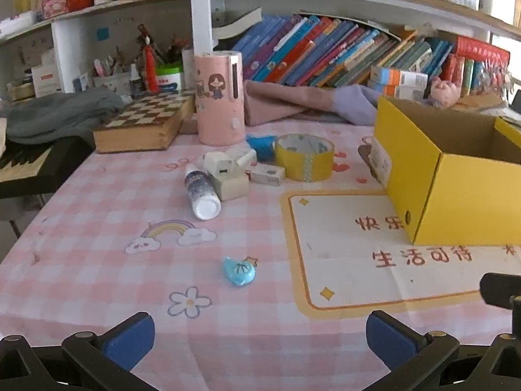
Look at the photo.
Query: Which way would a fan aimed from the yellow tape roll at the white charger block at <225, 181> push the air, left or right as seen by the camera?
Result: left
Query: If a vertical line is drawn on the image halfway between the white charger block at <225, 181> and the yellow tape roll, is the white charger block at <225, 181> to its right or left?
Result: left
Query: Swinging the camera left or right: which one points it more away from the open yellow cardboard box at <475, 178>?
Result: left
